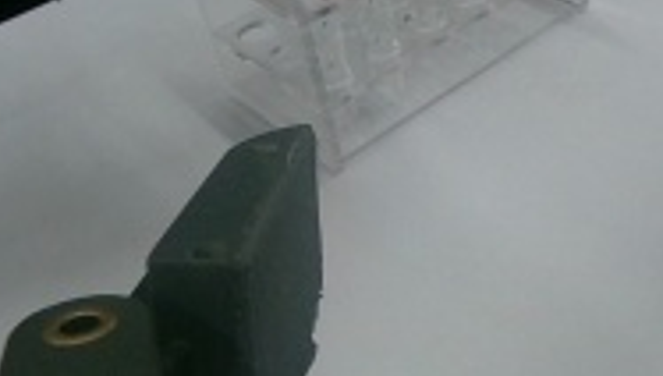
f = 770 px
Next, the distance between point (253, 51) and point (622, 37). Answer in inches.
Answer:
6.5in.
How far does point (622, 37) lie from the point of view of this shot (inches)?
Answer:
13.2in.
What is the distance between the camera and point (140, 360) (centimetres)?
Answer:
7.0cm.
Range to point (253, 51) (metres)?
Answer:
0.304m.
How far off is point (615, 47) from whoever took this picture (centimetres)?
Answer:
33.0cm.
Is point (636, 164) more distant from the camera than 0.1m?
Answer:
Yes.
